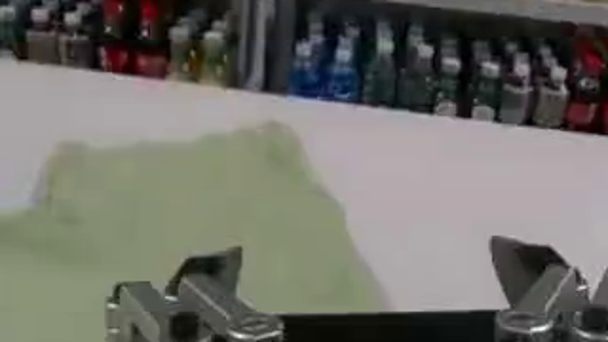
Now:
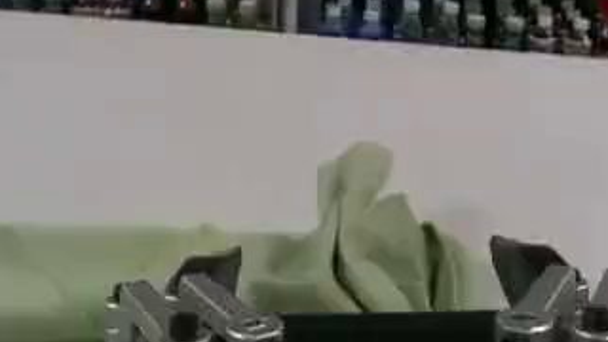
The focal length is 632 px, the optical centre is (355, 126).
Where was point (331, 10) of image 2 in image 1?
[301, 48]
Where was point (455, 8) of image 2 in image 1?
[429, 51]
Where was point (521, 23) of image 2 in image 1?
[497, 70]
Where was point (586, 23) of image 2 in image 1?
[563, 73]
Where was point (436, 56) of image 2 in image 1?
[404, 123]
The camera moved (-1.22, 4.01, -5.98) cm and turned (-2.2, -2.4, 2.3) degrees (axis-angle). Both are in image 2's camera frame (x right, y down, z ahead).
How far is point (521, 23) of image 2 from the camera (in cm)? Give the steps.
Same point in image 1: (497, 70)
Lens distortion: small
With the camera's turn undone = (497, 70) rotated by (2.2, 2.4, -2.3) degrees = (523, 38)
Shift in y = 38 - 23 = 15 px
Pixels from centre = 38 - 126 = -88 px
Depth = (focal length × move down - pixels from centre × move ahead) / shift = (632 × 4.01 - (-88) × (-5.98)) / 15 = (2534.32 - 526.24) / 15 = 2008.08 / 15 = 133.9 cm
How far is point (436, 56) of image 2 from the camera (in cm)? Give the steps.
Same point in image 1: (404, 123)
Lens distortion: small
With the camera's turn undone = (404, 123) rotated by (2.2, 2.4, -2.3) degrees = (430, 96)
Shift in y = 96 - 56 = 40 px
Pixels from centre = 96 - 126 = -30 px
Depth = (focal length × move down - pixels from centre × move ahead) / shift = (632 × 4.01 - (-30) × (-5.98)) / 40 = (2534.32 - 179.4) / 40 = 2354.92 / 40 = 58.9 cm
